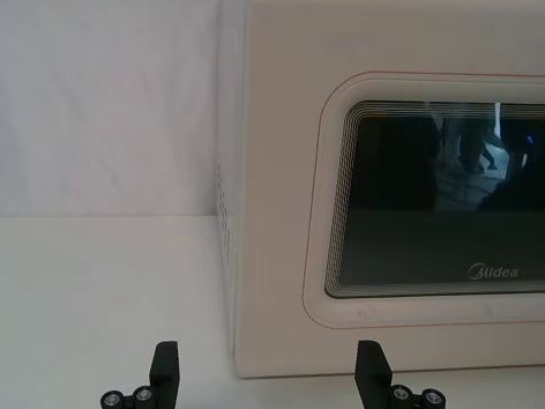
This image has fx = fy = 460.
depth to the point at (81, 325):
376 millimetres
door pixel:
(446, 212)
